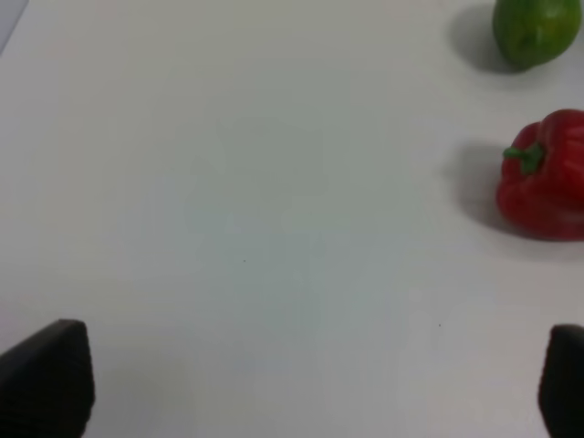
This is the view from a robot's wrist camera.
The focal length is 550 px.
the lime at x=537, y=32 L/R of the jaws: right
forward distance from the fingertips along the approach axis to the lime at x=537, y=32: 34 centimeters
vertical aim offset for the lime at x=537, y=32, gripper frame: 4 centimeters up
